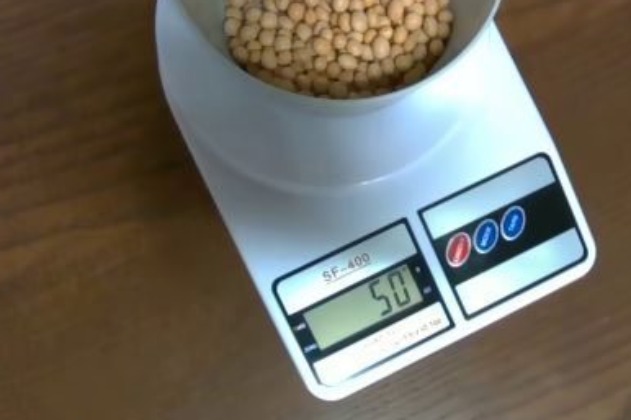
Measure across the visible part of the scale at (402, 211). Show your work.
True size: about 15.1 cm
Opposite edges: (219, 210), (514, 67)
Size in the image = sqrt((514 - 219)^2 + (210 - 67)^2) = 328 px
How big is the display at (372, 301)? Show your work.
True size: about 5.1 cm
Opposite edges: (312, 331), (414, 282)
Size in the image = sqrt((414 - 312)^2 + (331 - 282)^2) = 113 px
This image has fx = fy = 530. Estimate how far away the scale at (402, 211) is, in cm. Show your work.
Depth = focal length * true size / size in the image = 530 * 15.1 / 328 = 24.4 cm
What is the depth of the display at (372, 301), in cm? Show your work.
Depth = focal length * true size / size in the image = 530 * 5.1 / 113 = 23.9 cm
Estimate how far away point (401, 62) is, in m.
0.210
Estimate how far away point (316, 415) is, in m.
0.254
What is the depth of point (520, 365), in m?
0.262
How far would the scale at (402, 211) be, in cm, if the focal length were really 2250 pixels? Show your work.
Depth = focal length * true size / size in the image = 2250 * 15.1 / 328 = 103.6 cm
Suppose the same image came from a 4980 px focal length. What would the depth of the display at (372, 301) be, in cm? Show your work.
Depth = focal length * true size / size in the image = 4980 * 5.1 / 113 = 224.8 cm
